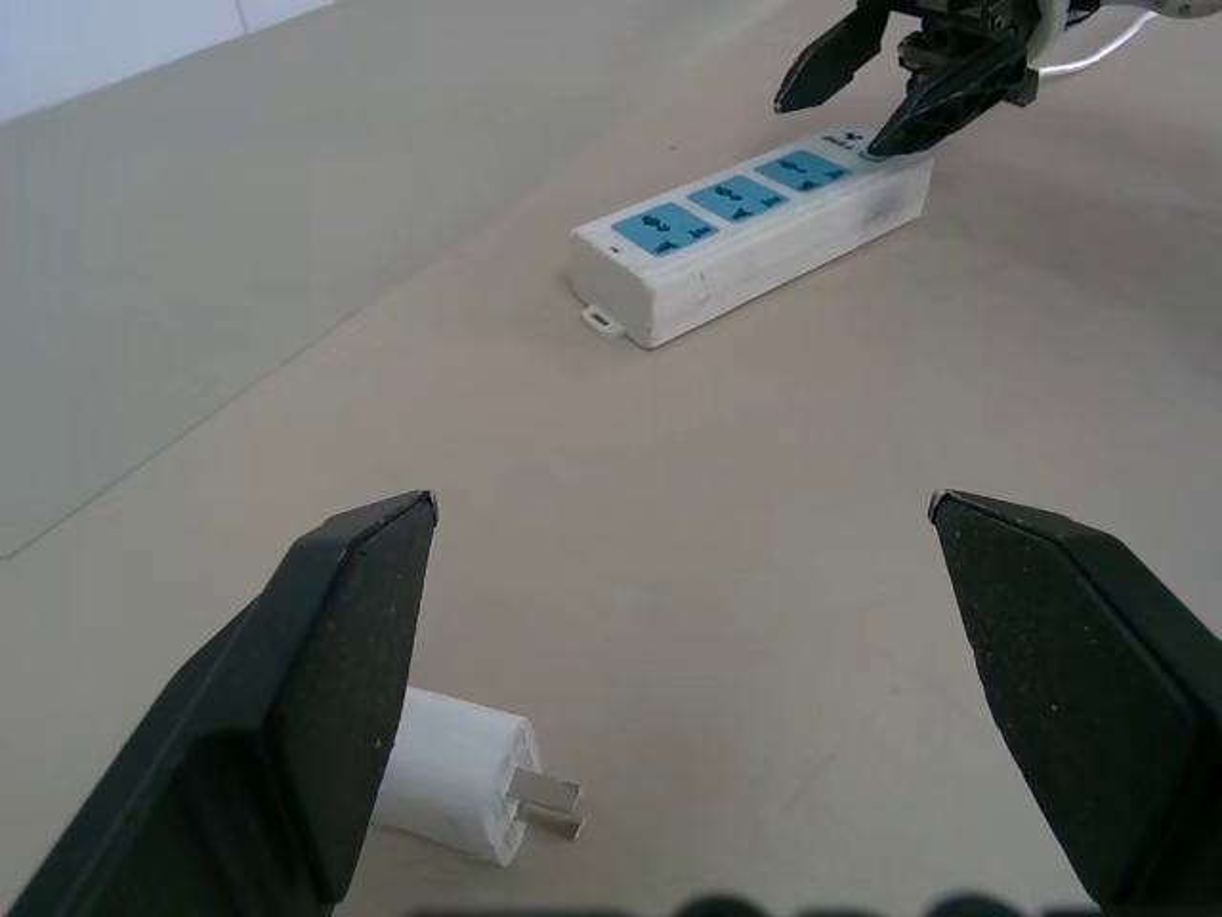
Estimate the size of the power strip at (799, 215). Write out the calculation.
Actual size ≈ 17.1 cm
Edge pixels: (583, 300), (932, 163)
Size in the image = √((932 − 583)² + (300 − 163)²) = 375 px
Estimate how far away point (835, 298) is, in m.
0.315
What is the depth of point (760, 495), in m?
0.243
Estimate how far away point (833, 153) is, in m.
0.343
